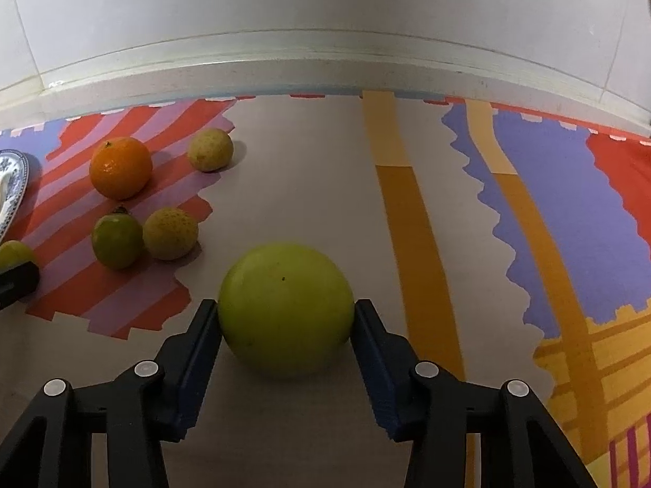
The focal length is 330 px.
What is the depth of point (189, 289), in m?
0.15
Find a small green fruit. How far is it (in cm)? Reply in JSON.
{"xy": [118, 233], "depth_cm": 14.4}
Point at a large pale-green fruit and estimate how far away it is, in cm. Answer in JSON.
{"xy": [285, 300], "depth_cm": 9.5}
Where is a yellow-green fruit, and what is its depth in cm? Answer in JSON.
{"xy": [171, 231], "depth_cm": 14.7}
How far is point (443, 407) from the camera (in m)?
0.06
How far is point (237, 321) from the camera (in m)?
0.10
